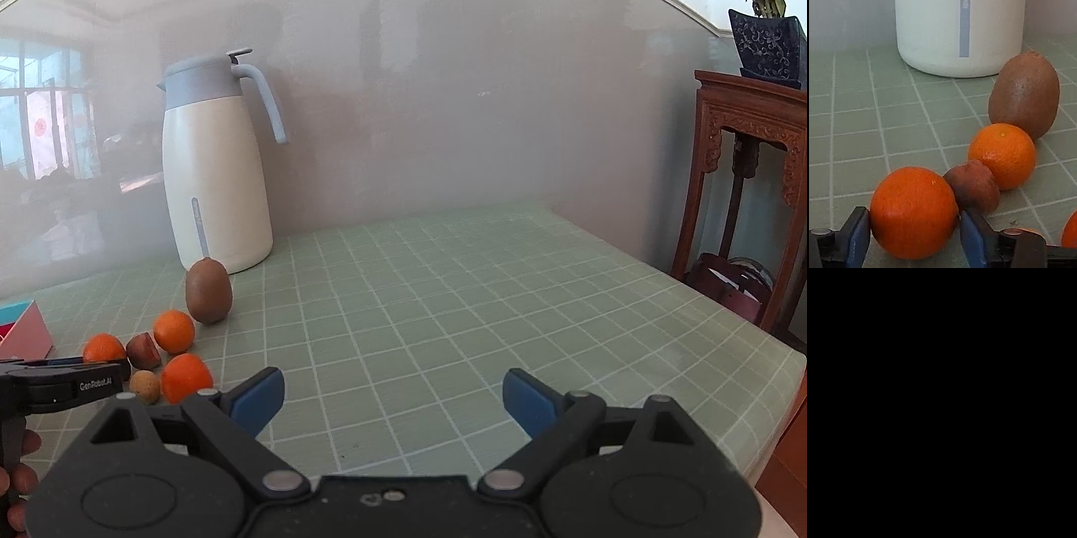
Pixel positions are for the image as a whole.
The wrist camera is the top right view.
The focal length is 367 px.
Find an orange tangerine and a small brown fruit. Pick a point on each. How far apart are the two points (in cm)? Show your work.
Orange tangerine: pixel (913, 205), depth ≈ 14.2 cm
Small brown fruit: pixel (973, 183), depth ≈ 17.3 cm
Difference across the image ≈ 2.9 cm
Depth difference = 17.3 - 14.2 = 3.1 cm
Straight-line distance = √(difference across the image² + depth difference²) = √(2.9² + 3.1²) = 4.2 cm
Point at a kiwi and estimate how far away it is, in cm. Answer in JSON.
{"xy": [1023, 96], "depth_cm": 21.9}
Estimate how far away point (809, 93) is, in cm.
32.0
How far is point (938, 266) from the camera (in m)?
0.16
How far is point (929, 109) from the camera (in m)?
0.29
